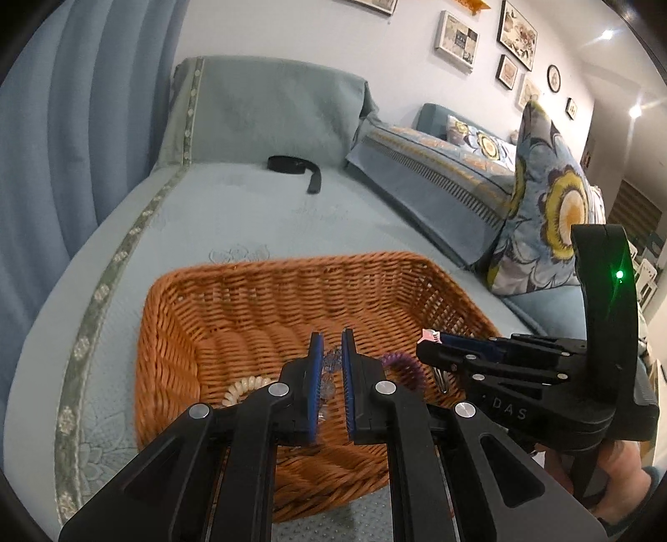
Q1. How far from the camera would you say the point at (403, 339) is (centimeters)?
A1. 24.9

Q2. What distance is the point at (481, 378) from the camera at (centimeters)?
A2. 10.8

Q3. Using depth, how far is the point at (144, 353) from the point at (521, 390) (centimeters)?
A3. 21.5

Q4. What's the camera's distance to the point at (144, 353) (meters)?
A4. 0.123

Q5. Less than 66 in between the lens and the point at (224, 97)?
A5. Yes

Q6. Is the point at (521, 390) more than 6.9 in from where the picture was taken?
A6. No

